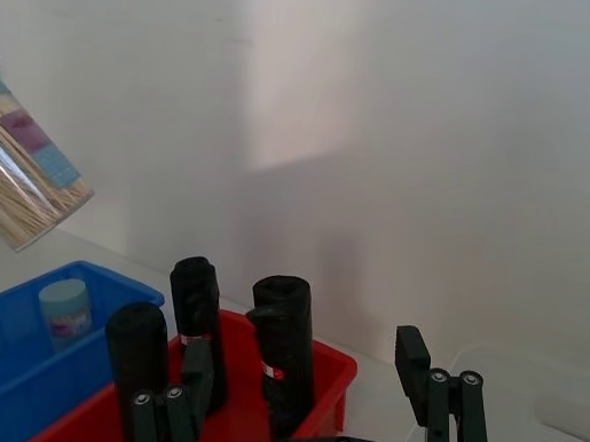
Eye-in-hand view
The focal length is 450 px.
What is the depth value of the surface at x=431, y=84?
About 39.4 centimeters
What's the camera's distance to the surface at x=134, y=309?
About 34.0 centimeters
Can you see whether the surface at x=175, y=249 or the surface at x=298, y=358 is farther from the camera?
The surface at x=175, y=249
How much farther from the viewer is the surface at x=240, y=126 than the surface at x=557, y=419?
About 16.8 centimeters
I'd like the distance from the camera to the surface at x=273, y=363.
About 38.0 centimeters
